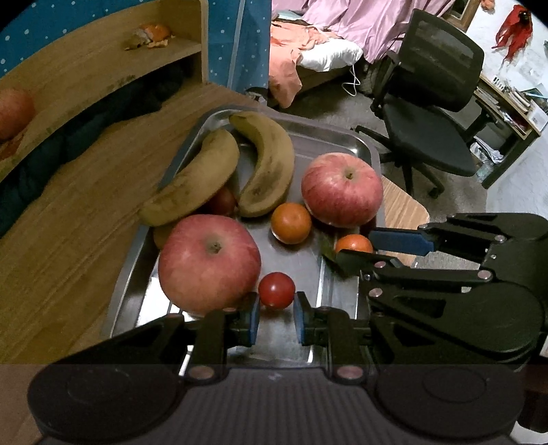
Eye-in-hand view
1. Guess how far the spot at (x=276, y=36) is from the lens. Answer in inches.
46.8 inches
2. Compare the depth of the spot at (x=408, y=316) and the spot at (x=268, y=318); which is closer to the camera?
the spot at (x=408, y=316)
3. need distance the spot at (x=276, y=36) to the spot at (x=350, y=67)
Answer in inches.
23.9 inches
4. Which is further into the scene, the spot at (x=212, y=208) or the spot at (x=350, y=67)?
the spot at (x=350, y=67)
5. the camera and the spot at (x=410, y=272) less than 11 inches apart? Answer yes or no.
yes
